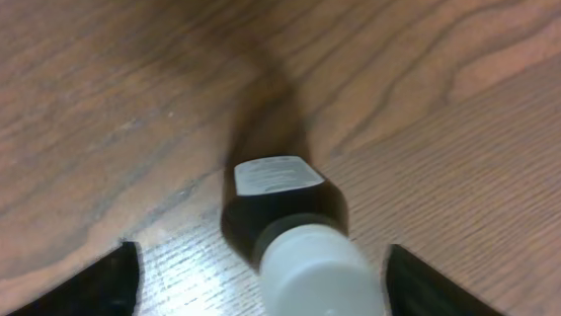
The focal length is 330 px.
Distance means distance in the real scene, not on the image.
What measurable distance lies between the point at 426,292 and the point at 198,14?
0.507ft

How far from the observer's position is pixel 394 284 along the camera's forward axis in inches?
3.62

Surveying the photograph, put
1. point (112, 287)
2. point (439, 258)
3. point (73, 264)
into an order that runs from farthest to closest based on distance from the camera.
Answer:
point (439, 258), point (73, 264), point (112, 287)

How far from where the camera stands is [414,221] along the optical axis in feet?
0.675

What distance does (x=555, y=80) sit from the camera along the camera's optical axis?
202mm

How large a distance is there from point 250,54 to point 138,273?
0.395ft

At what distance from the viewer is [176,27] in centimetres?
16.3

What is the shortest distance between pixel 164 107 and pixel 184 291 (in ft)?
0.351

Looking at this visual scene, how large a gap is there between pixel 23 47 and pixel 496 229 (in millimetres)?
290

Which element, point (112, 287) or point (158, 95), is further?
point (158, 95)

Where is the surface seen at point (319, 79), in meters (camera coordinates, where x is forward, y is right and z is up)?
(0.180, 0.021, 0.043)

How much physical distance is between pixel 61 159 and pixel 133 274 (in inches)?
4.39

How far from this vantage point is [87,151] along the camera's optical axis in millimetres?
167

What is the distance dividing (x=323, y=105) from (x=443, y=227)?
109mm

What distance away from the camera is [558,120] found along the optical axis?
207 millimetres

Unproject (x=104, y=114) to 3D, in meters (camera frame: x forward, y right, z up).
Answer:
(0.165, -0.092, 0.022)

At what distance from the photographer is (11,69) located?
0.505ft

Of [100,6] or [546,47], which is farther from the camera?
[546,47]

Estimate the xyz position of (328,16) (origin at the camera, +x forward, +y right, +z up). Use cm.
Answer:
(17.4, 2.5, 7.5)

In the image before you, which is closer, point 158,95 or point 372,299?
point 372,299

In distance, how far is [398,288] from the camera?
9.0 centimetres

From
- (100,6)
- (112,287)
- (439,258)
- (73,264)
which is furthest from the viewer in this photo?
(439,258)

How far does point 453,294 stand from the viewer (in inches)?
2.69
